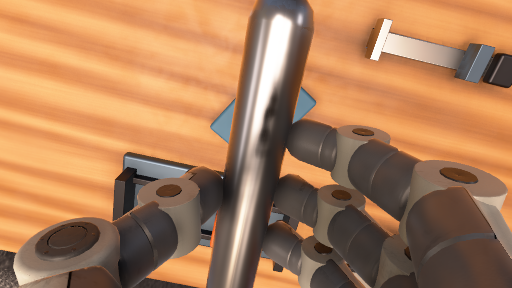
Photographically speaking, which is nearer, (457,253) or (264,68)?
(457,253)

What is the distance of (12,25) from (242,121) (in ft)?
1.289

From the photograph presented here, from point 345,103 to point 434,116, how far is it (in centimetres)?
11.8

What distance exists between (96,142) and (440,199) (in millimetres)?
432

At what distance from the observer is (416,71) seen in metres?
0.367

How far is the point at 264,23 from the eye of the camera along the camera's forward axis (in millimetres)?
113

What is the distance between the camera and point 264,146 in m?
0.131

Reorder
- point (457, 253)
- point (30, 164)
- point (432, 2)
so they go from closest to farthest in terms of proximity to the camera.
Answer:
point (457, 253) → point (432, 2) → point (30, 164)

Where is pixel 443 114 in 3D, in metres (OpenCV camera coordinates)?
(0.242, -0.038, 0.386)

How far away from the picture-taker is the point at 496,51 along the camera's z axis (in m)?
0.356

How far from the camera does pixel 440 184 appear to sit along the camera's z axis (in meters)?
0.081

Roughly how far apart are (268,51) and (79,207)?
45.6 cm

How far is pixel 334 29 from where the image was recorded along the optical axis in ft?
1.156

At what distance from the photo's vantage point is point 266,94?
12.2 cm

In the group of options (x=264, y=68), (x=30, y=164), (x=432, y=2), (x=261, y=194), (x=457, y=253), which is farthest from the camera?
(x=30, y=164)

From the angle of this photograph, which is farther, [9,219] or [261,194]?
[9,219]

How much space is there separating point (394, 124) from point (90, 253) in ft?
1.266

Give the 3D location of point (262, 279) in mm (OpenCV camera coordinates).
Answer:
(11, 226, 498)

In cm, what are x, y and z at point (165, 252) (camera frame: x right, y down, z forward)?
(-3.5, 4.1, 11.4)

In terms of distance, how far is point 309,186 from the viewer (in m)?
0.142

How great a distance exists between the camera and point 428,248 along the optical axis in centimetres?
6.7

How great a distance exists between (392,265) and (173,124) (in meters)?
0.349

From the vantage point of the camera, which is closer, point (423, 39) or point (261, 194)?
point (261, 194)
